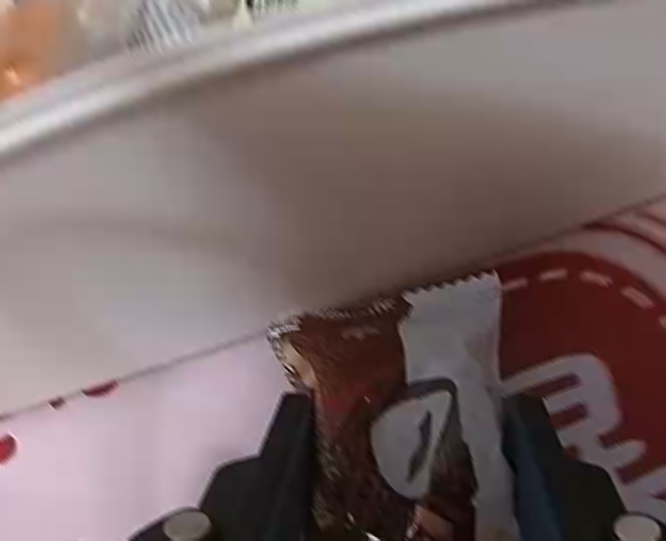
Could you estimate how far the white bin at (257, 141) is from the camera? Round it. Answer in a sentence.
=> The picture puts the white bin at (257, 141) at a depth of 9 cm.
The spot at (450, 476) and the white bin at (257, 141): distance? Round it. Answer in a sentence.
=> The estimated distance from the white bin at (257, 141) to the spot at (450, 476) is 7 cm.
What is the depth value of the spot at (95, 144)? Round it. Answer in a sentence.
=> The depth of the spot at (95, 144) is 8 cm.
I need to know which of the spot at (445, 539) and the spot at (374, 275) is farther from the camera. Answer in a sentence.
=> Between the spot at (374, 275) and the spot at (445, 539), the one that lies farther from the camera is the spot at (374, 275).
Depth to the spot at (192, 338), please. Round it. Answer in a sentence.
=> The depth of the spot at (192, 338) is 14 cm.
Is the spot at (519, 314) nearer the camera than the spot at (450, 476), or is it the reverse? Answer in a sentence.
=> Of the two, the spot at (519, 314) and the spot at (450, 476), the one nearest the camera is the spot at (450, 476).
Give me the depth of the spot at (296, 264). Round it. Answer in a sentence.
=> The spot at (296, 264) appears at a camera distance of 13 cm.
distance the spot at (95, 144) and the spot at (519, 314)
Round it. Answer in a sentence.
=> Going straight from the spot at (95, 144) to the spot at (519, 314) covers 11 cm.
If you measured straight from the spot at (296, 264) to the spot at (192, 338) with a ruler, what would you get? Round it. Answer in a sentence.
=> The segment joining the spot at (296, 264) and the spot at (192, 338) has a length of 3 cm.
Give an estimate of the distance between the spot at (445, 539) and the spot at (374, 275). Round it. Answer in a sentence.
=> The spot at (374, 275) lies at a distance from the spot at (445, 539) of about 6 cm.
